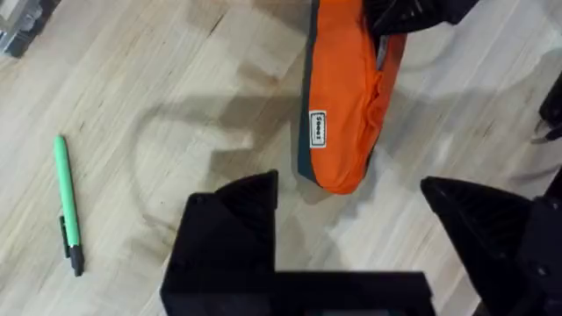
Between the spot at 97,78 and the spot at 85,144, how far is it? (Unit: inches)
3 in
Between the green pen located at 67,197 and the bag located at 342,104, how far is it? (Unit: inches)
11 in
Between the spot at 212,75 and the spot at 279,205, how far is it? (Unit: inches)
6 in
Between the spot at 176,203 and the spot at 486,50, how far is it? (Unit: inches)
16 in
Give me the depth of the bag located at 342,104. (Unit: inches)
12 in
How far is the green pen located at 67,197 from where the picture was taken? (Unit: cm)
32 cm
